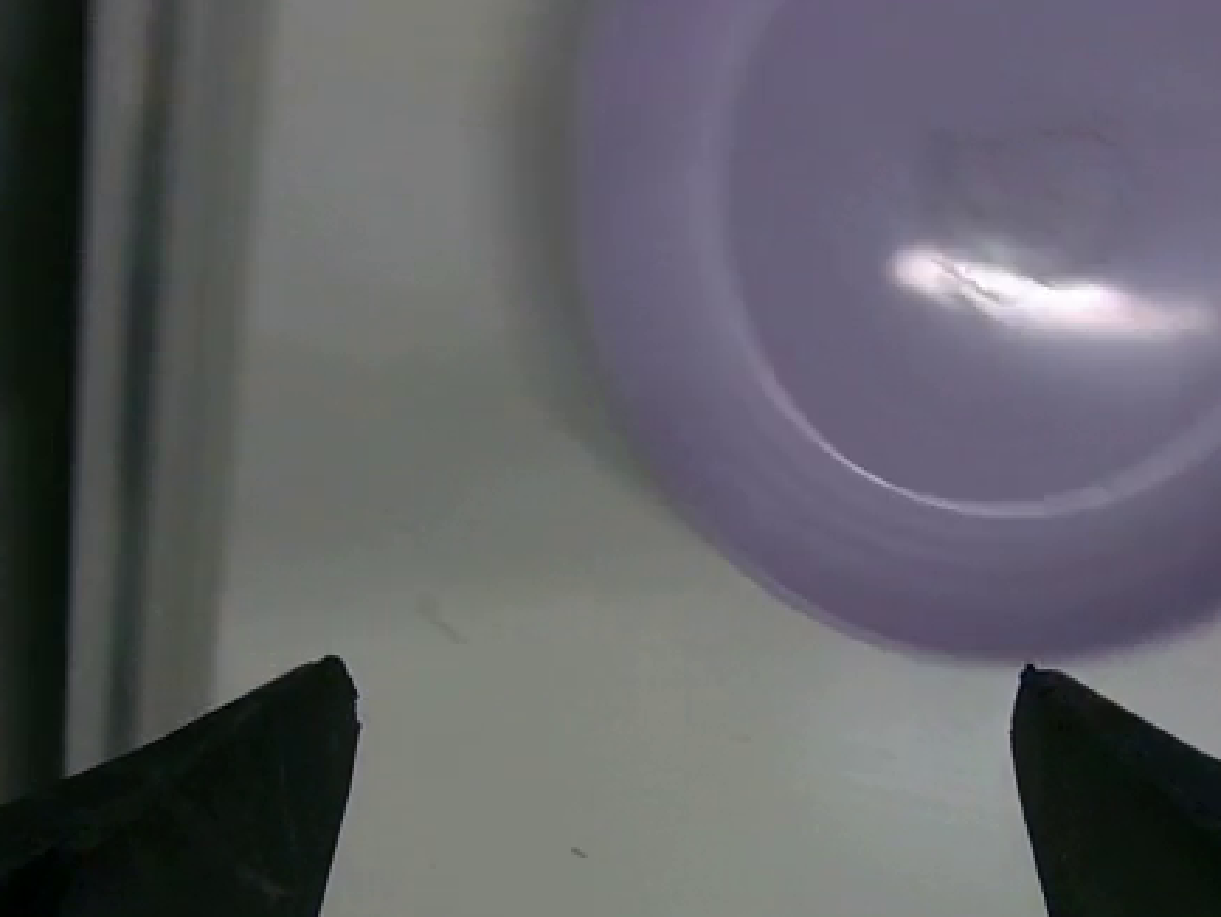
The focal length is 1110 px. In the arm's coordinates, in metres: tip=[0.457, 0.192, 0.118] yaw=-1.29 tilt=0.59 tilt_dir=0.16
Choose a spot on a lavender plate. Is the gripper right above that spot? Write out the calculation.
Lavender plate: pixel (1067, 246)
Where the gripper would land: (669, 511)
Offset right in the image: about 0.085 m
Offset up in the image: about 0.058 m
Image right, in the arm's axes = (cos(yaw), sin(yaw)) = (cos(-1.29), sin(-1.29)) = (0.277, -0.961)
Image up, in the arm's axes = (-sin(yaw), cos(yaw)) = (0.961, 0.277)
Move = offset right * image right + offset up * image up = 0.085 * (0.277, -0.961) + 0.058 * (0.961, 0.277) = (0.079, -0.066) m
Target = tip + move = (0.457, 0.192) + (0.079, -0.066) = (0.536, 0.126) m
Length of the move = sqrt(0.079^2 + (-0.066)^2) = 0.103 m
Lined up (within 0.02 m)? 0.103 >= 0.02, so no
